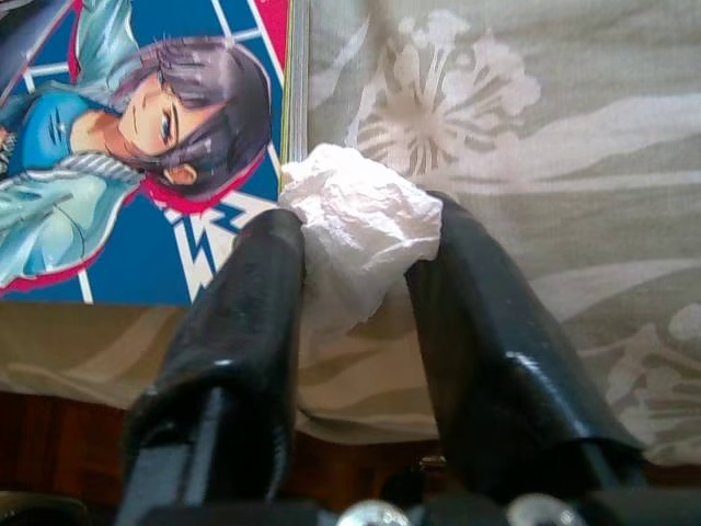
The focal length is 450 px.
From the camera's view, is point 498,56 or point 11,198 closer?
point 498,56

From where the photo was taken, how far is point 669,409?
12.3 centimetres

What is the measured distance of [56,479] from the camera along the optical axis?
81.2cm

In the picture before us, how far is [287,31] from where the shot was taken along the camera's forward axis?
0.124 meters

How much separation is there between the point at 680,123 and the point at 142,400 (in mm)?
130

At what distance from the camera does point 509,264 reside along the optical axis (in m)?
0.091

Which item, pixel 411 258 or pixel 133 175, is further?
pixel 133 175

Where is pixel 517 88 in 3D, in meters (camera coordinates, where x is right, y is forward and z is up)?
(0.045, 0.117, 0.046)

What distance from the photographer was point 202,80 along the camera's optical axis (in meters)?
0.130

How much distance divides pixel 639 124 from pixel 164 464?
0.410 feet

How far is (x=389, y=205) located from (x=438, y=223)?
0.040 ft

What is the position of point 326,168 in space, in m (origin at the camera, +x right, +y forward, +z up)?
(-0.006, 0.116, 0.024)

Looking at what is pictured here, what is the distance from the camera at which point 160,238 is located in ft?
0.425

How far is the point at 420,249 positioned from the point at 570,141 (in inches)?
2.08

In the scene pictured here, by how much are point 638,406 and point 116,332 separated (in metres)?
0.171

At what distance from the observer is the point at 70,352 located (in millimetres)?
170

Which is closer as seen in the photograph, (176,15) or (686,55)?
(686,55)

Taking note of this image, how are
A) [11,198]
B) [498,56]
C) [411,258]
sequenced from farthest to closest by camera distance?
[11,198] → [498,56] → [411,258]

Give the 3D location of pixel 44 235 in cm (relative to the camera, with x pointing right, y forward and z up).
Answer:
(-9.9, 14.2, 0.8)

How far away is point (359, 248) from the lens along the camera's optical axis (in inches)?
3.92

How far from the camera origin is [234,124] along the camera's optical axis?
0.412ft

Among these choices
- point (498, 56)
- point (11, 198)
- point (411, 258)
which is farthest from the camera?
point (11, 198)

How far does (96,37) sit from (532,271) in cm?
15.2
